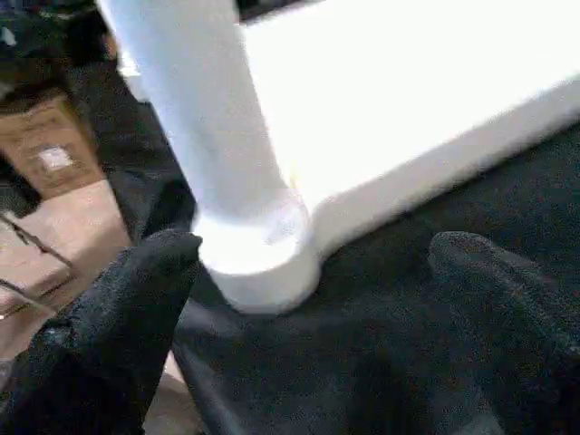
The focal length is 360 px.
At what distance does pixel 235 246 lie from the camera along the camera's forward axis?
0.16 m

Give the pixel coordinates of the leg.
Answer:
(199, 109)

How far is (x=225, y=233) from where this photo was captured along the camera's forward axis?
0.16 metres

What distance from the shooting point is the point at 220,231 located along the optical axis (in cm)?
15.7

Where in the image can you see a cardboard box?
[45, 145]
